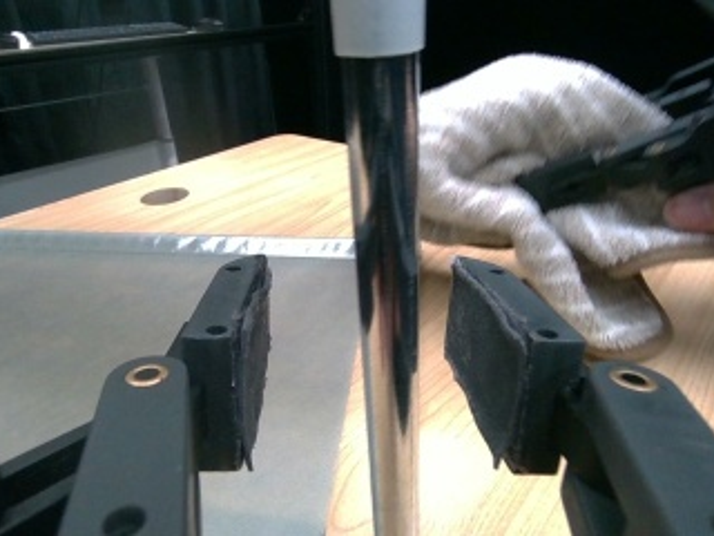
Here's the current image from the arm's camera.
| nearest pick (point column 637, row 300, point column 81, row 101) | point column 637, row 300 |
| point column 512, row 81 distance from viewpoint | 26 cm |
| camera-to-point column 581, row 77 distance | 25 cm |
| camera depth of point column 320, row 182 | 51 cm |
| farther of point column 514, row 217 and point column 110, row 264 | point column 110, row 264 |
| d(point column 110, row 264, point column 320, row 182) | 24 cm |
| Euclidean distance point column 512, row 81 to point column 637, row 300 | 13 cm |
